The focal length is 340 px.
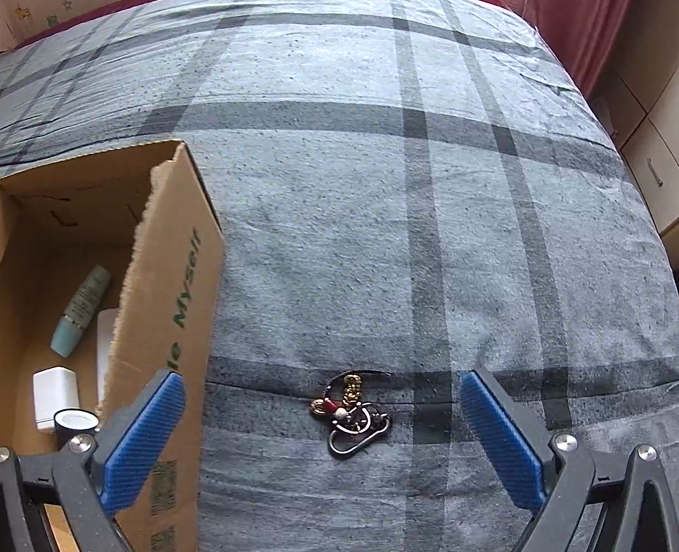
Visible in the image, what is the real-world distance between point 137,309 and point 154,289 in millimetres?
19

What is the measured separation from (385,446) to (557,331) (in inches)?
7.02

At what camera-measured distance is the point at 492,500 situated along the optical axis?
0.19 m

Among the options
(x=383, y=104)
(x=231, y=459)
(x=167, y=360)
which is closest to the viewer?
(x=167, y=360)

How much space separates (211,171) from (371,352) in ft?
0.76

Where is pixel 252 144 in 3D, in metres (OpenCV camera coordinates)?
(-0.093, -0.141, 0.332)

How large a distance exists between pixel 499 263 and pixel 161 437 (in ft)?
0.94

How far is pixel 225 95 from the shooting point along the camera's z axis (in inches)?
14.61

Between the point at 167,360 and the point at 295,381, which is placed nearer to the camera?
the point at 167,360

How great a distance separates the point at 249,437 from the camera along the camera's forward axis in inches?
8.27

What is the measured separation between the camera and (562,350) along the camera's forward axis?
24.2 centimetres

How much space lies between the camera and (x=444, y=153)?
0.34 meters

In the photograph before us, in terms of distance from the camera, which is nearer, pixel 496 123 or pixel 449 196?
pixel 449 196

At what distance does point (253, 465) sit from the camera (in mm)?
201

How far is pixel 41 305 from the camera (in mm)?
239

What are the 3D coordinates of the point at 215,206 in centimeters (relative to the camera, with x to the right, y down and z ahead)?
(-11.4, -6.4, 29.1)

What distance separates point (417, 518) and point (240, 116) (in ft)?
1.42

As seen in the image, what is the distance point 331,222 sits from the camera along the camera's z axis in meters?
0.29

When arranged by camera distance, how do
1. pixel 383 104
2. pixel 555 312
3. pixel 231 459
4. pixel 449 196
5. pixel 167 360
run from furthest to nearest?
pixel 383 104 → pixel 449 196 → pixel 555 312 → pixel 231 459 → pixel 167 360

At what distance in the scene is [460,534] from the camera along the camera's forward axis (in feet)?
0.59

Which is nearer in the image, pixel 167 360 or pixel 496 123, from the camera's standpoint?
pixel 167 360

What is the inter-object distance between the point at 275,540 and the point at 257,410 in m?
0.10

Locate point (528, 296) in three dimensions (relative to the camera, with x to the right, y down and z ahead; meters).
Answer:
(0.169, 0.018, 0.266)
